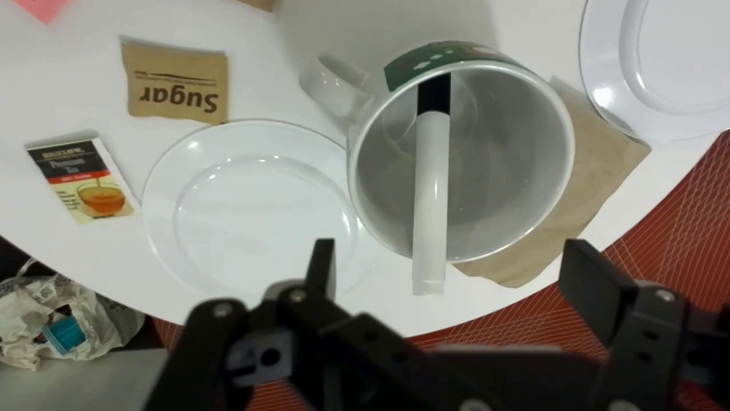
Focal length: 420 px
Prompt: What's the grasp width for the sugar packet? Measure in cm.
Response: Maybe 5.9 centimetres.

Prompt: Seen from the camera, which is farther off, the marker or the sugar packet?
Response: the sugar packet

